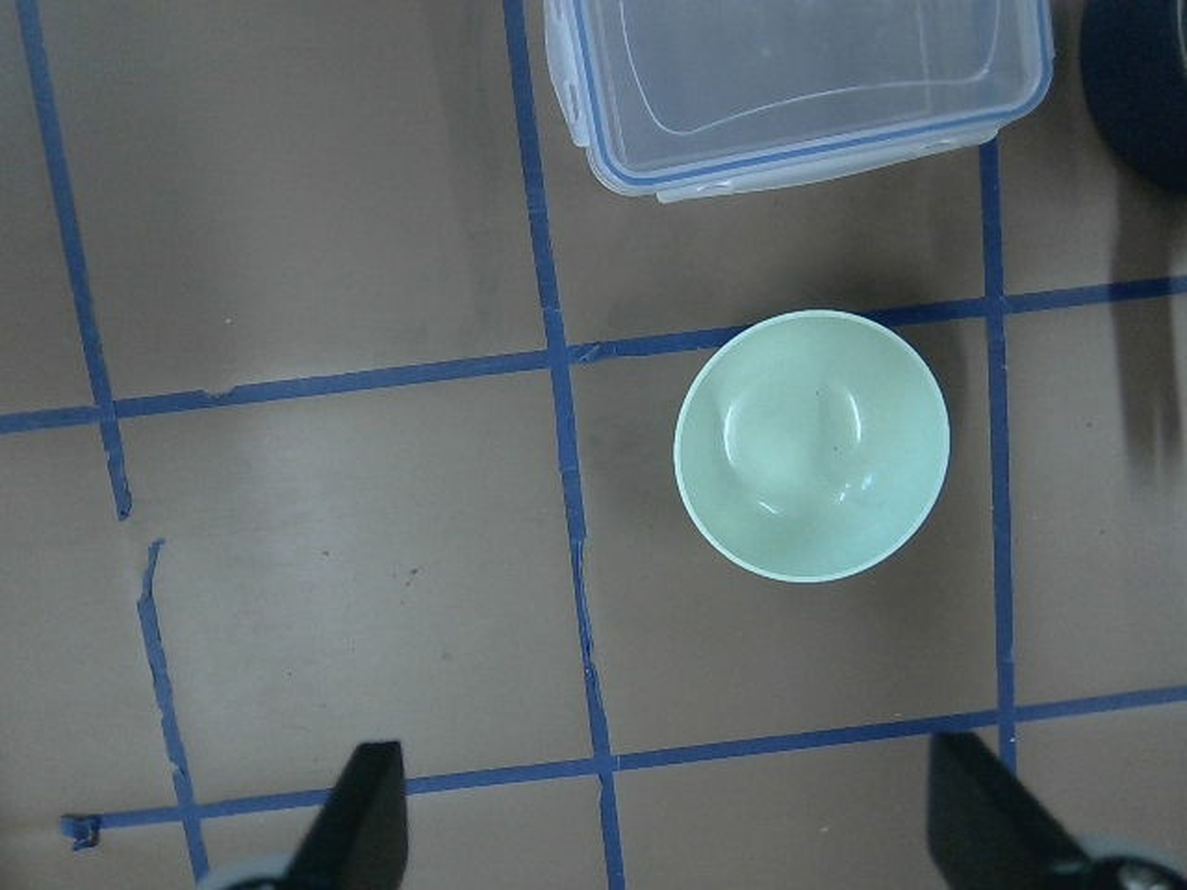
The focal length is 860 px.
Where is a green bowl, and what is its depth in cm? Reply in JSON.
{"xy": [809, 453], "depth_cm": 47.5}
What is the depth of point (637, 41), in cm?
36.8
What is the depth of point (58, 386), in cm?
46.4
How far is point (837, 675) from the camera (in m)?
0.50
